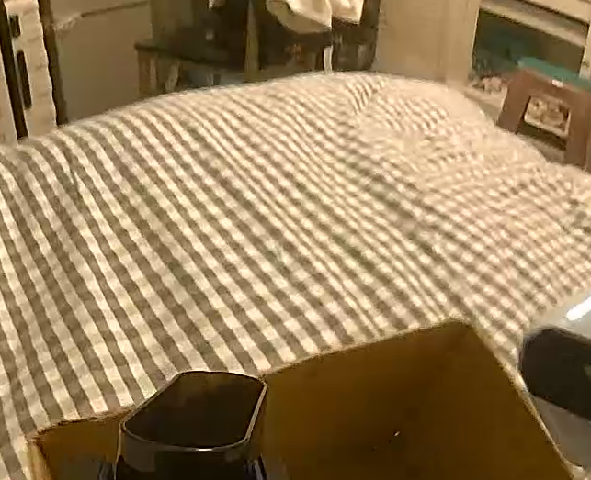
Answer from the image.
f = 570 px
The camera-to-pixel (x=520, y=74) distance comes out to 193.9 centimetres.
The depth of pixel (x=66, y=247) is 43.2 centimetres.
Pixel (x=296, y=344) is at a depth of 38.3 centimetres.
